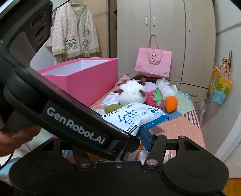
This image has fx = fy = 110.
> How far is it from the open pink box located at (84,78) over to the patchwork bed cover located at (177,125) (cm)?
25.6
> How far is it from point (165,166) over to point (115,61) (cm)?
42.1
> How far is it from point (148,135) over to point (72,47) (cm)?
112.6
